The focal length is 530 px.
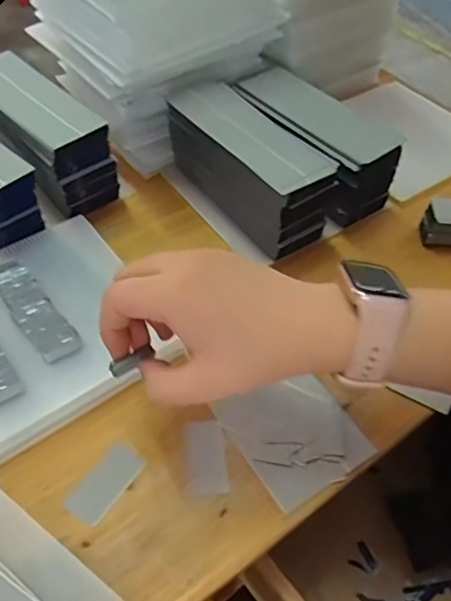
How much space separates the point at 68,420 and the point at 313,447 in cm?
16.5

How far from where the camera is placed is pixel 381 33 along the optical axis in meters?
0.614

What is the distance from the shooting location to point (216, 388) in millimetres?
272

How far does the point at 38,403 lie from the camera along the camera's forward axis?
1.137 ft

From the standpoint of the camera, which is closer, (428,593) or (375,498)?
(428,593)

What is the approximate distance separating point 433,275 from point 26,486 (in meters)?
0.370

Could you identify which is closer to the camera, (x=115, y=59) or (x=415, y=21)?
(x=115, y=59)

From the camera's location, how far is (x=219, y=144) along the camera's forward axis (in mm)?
434

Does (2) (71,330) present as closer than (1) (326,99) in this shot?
Yes

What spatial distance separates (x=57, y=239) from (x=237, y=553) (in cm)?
27.9

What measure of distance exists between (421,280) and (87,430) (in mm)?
311

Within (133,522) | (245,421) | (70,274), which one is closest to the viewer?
(133,522)

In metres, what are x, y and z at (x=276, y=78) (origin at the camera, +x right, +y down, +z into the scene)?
(0.048, -0.209, 0.514)

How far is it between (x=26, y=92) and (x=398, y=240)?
354 millimetres

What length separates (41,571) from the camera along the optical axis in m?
0.288

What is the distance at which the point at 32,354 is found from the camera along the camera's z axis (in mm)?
361

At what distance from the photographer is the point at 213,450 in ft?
1.125

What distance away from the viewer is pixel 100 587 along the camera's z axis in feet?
0.940

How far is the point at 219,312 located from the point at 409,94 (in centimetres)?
49.7

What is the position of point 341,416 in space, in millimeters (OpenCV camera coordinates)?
(80, 80, 360)

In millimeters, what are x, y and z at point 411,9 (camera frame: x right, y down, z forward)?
(858, -1336, 2533)

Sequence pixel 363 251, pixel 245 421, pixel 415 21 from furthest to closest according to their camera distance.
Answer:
pixel 415 21 → pixel 363 251 → pixel 245 421

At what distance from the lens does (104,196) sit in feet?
1.607
